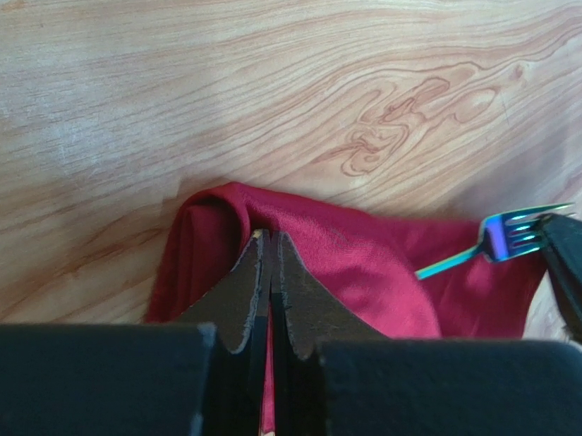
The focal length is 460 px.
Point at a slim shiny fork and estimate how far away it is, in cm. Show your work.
Position in the image: (509, 239)
Opposite edges: (488, 216), (498, 261)
Size in pixels = √((498 - 488)² + (261 - 216)²) = 46 px
True size ≈ 2.3 cm
Distance = focal length × true size / size in pixels = 460 × 2.3 / 46 = 23.0 cm
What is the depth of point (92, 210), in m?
0.119
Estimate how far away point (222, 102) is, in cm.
13.9
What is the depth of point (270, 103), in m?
0.151
